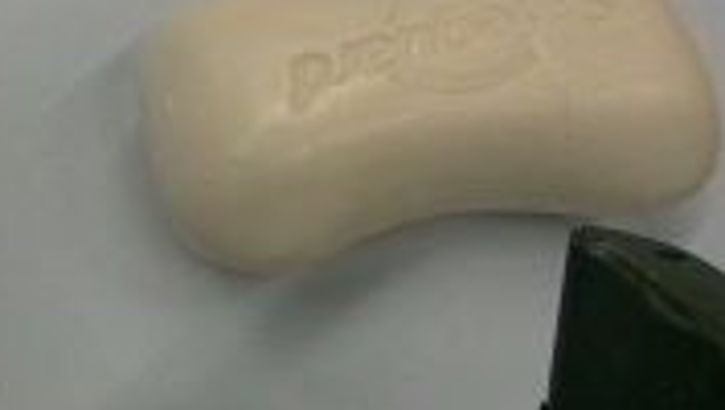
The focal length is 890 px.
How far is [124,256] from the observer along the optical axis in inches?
5.85

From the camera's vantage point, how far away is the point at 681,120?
0.520ft

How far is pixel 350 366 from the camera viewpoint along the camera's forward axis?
14.9 cm

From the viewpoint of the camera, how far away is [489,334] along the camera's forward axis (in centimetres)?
15.9

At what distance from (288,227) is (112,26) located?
7.1cm

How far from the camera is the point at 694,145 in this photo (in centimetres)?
16.0

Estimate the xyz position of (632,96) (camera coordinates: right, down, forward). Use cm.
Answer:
(4.3, -1.8, 15.7)

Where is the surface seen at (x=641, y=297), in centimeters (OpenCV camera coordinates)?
(2.5, 0.9, 8.8)

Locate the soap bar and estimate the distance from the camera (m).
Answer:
(428, 104), 0.145 m

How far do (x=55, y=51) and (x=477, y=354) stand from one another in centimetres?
9.7

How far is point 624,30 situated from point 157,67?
79mm

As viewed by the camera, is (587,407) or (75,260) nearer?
(587,407)

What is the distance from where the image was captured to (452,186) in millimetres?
143

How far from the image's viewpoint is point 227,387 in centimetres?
14.2

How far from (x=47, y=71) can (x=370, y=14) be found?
0.063 meters

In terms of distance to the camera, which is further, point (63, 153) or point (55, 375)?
point (63, 153)

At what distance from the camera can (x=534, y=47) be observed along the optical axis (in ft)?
0.510

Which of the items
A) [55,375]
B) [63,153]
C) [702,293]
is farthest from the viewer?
[63,153]
